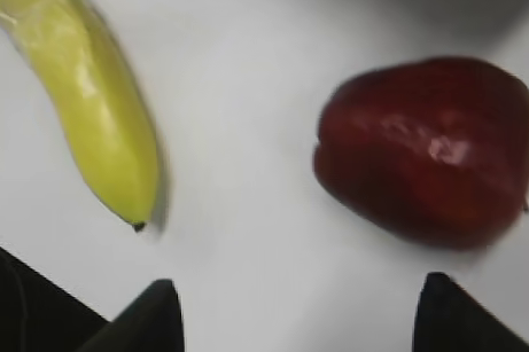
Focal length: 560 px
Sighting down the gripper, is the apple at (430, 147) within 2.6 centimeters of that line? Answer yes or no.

no

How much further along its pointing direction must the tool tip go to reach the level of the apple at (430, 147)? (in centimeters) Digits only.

8

